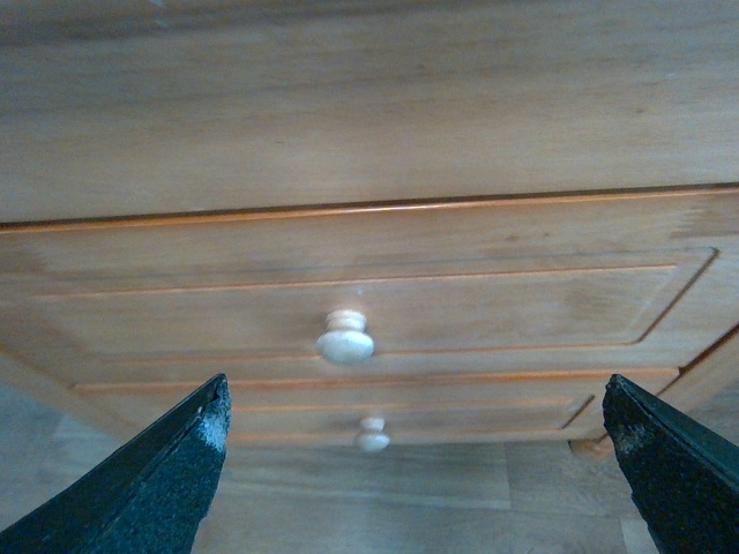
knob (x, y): (345, 339)
